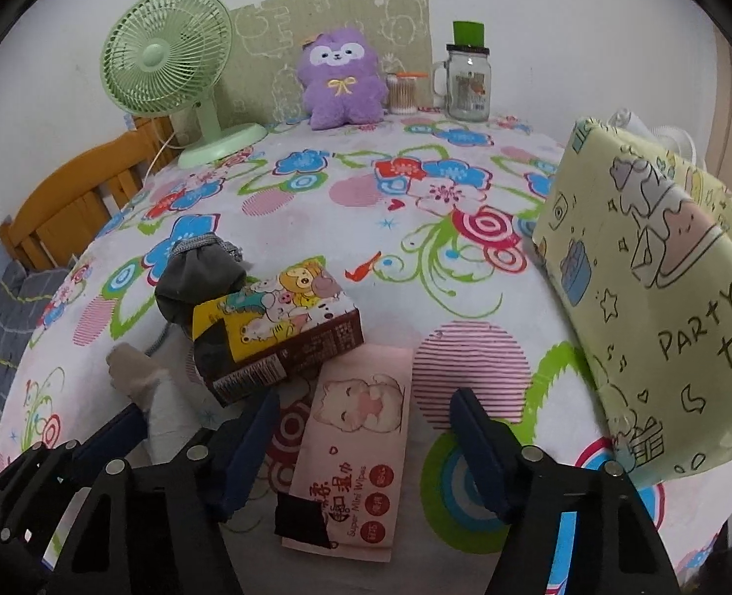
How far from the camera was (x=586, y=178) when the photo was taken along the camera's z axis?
0.107 metres

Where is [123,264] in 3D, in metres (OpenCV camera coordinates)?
(-0.245, -0.038, 0.234)

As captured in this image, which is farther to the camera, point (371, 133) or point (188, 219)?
point (371, 133)

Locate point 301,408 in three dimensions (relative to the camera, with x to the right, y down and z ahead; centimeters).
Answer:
(-2.9, 4.9, 12.7)

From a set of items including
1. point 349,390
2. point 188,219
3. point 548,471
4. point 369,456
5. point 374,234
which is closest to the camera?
point 548,471

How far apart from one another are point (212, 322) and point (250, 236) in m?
0.119

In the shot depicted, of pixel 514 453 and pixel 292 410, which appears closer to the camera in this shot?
pixel 514 453

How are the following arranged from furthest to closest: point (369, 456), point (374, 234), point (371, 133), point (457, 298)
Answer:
point (371, 133) > point (374, 234) > point (457, 298) > point (369, 456)

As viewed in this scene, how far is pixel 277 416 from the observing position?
4.40 inches

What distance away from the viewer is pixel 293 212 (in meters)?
0.244

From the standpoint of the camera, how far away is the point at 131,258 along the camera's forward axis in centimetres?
23.9

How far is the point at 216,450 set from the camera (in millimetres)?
73

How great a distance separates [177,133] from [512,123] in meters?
0.695

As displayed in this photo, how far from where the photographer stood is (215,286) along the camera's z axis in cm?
15.3

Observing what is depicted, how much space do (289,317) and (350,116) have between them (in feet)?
1.392

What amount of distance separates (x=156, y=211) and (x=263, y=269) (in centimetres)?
24.7

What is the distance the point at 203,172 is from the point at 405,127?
0.311 metres

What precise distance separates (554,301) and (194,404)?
20.7cm

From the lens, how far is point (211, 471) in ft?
0.213

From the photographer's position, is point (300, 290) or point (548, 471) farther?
point (300, 290)

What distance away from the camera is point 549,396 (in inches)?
4.59

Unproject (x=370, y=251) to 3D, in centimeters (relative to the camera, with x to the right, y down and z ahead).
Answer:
(0.3, -3.0, 19.7)

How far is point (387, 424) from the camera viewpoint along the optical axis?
10.9 cm
